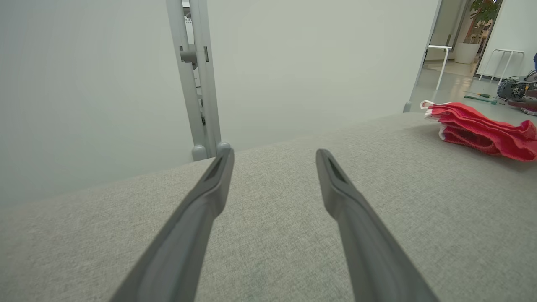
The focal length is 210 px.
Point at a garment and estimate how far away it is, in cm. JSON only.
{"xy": [478, 129], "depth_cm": 28.9}
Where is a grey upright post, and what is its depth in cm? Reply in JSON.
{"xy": [208, 84], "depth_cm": 52.7}
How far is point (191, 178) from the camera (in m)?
0.256
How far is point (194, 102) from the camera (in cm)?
54.0
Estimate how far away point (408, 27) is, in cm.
75.3
